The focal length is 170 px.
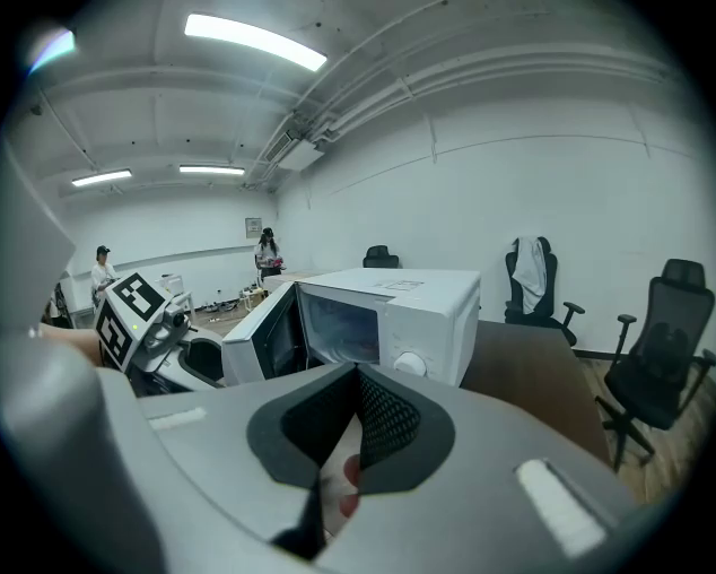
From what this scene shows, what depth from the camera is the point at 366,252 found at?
2548mm

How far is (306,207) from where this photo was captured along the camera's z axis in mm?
3390

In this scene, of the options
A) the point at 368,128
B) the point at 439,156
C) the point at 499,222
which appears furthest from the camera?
the point at 368,128

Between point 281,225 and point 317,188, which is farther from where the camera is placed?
point 281,225

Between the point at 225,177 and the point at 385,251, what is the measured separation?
165.10 inches

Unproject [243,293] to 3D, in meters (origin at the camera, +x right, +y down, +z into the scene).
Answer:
(-2.383, 0.145, 3.183)

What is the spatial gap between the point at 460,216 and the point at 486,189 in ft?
1.29

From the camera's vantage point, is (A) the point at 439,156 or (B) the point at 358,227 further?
(B) the point at 358,227

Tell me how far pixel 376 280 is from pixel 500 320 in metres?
1.88

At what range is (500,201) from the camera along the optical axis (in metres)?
1.28

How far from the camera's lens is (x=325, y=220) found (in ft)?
9.96

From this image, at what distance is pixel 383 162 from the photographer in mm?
2030

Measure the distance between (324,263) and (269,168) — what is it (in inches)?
98.32

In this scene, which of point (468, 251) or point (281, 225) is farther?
point (281, 225)

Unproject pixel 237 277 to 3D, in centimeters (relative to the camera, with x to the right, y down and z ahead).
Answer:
(-316.0, -23.2, 396.3)

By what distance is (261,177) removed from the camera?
3.38 m

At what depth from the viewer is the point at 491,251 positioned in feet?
4.76

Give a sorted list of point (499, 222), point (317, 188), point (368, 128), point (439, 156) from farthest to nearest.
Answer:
point (317, 188)
point (368, 128)
point (439, 156)
point (499, 222)

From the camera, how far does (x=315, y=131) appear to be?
1.98 m

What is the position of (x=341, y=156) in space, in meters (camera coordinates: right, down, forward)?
(-0.278, -2.231, 2.488)

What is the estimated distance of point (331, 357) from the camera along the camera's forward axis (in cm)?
47.5

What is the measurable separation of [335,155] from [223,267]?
146.58 inches

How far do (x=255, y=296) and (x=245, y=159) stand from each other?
117.88 inches
